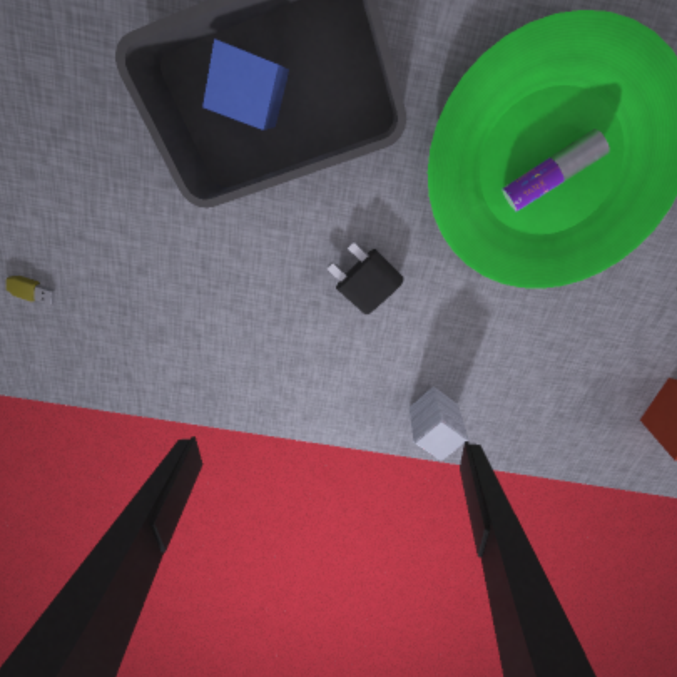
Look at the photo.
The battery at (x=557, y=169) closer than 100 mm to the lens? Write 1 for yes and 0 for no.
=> 0
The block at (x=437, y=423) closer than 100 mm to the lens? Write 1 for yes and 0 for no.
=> 0
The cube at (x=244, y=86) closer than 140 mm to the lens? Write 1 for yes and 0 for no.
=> 0
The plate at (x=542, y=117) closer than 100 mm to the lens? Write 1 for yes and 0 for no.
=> 0
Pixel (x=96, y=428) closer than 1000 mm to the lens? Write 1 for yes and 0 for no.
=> 0
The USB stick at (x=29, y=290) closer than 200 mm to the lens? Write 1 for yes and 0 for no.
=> 0
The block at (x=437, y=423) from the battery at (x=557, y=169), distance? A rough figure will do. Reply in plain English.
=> 200 mm
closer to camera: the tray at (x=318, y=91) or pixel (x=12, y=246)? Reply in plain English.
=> The tray at (x=318, y=91) sits closer.
